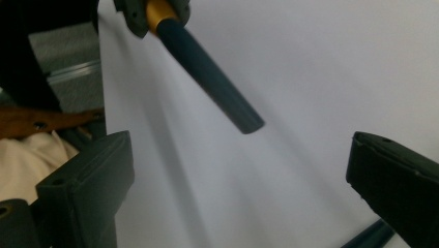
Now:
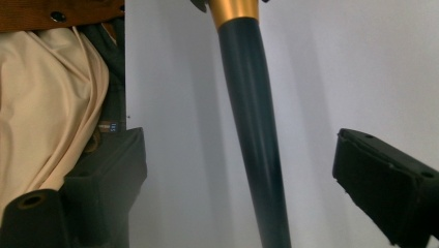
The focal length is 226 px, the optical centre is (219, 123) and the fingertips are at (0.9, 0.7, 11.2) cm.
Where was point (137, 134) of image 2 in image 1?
[122, 138]
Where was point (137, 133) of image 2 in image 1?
[122, 137]
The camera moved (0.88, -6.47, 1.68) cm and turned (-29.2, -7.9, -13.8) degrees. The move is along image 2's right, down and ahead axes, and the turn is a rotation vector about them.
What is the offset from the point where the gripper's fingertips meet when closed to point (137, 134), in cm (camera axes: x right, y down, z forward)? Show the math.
Match in image 1: (122, 138)
Lens distortion: small
With the camera's turn undone = (122, 138) rotated by (29.2, 7.9, 13.8) degrees = (162, -4)
Disparity in y = -4 - 134 = -138 px
Pixels from centre = -4 - 123 = -127 px
Depth = (focal length * move down - pixels from centre * move ahead) / disparity = (226 * (-6.47) - (-127) * 1.68) / (-138) = (-1462.22 - (-213.36)) / (-138) = -1248.86 / (-138) = 9.0 cm
Right of the camera = (x - centre x) * depth / focal length = (137 - 219) * 9.0 / 226 = -3.3 cm
Down from the camera = (y - centre y) * depth / focal length = (134 - 123) * 9.0 / 226 = 0.4 cm
Offset = (right, down, depth) - fingertips = (-3.3, 0.4, 9.0) - (0.9, 0.7, 11.2) = (-4.2, -0.3, -2.2) cm
Between the fingers? maybe
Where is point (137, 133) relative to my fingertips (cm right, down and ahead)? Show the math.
Match in image 1: (122, 137)
Lens distortion: small
With the camera's turn undone = (122, 137) rotated by (29.2, 7.9, 13.8) degrees = (162, -5)
Disparity in y = -5 - 133 = -138 px
Pixels from centre = -5 - 123 = -128 px
Depth = (focal length * move down - pixels from centre * move ahead) / disparity = (226 * (-6.47) - (-128) * 1.68) / (-138) = (-1462.22 - (-215.04)) / (-138) = -1247.18 / (-138) = 9.0 cm
Right of the camera = (x - centre x) * depth / focal length = (137 - 219) * 9.0 / 226 = -3.3 cm
Down from the camera = (y - centre y) * depth / focal length = (133 - 123) * 9.0 / 226 = 0.4 cm
Offset = (right, down, depth) - fingertips = (-3.3, 0.4, 9.0) - (0.9, 0.7, 11.2) = (-4.2, -0.3, -2.2) cm
Between the fingers? maybe
